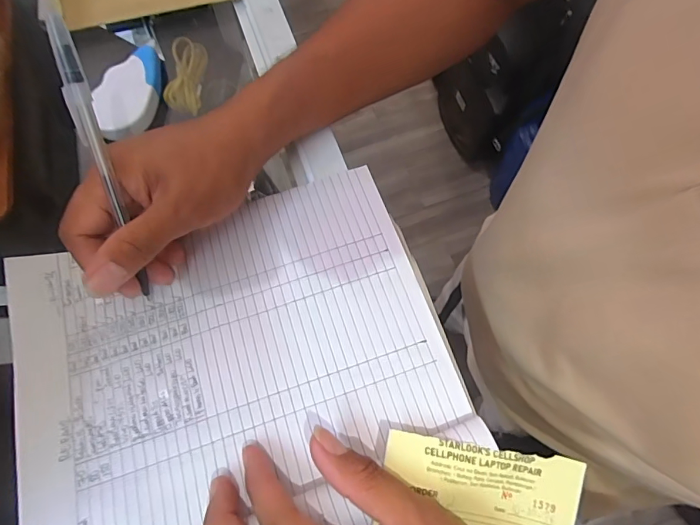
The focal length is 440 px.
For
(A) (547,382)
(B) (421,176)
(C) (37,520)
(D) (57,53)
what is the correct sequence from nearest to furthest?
(D) (57,53)
(C) (37,520)
(A) (547,382)
(B) (421,176)

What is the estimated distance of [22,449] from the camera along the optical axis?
0.810 feet

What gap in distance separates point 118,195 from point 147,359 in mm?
99

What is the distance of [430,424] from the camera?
9.83 inches

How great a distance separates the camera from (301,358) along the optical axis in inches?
10.46

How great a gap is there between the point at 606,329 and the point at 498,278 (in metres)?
0.107

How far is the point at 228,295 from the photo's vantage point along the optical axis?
0.927 feet

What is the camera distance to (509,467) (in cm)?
23.3

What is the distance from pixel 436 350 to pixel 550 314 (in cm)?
7.1

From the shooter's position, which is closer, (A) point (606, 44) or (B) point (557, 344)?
(A) point (606, 44)

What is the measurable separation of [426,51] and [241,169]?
173 mm

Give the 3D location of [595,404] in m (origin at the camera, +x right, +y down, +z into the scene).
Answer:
(0.135, 0.078, 0.243)

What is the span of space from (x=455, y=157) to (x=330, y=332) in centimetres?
139.5

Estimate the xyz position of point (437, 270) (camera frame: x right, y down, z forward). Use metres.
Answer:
(0.277, 0.025, 1.401)

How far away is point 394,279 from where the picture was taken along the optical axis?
0.923 ft

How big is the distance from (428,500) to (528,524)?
0.196 feet

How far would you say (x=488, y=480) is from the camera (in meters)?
0.231

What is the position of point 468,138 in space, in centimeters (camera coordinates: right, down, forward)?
(41.7, -43.3, 154.6)

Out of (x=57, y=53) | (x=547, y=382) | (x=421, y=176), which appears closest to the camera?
(x=57, y=53)

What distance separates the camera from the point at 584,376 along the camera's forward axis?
0.245m

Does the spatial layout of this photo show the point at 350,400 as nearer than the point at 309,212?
Yes

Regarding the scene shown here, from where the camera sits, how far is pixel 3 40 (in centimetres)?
35.8
